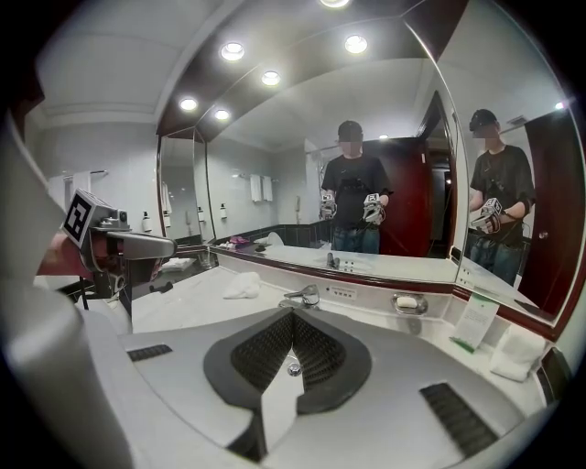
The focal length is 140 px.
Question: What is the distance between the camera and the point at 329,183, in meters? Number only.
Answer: 1.04

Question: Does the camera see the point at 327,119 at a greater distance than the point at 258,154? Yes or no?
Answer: no

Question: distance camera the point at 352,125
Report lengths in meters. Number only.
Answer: 0.78

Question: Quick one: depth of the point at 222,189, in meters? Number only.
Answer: 1.41

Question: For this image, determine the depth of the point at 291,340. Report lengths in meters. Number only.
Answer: 0.10

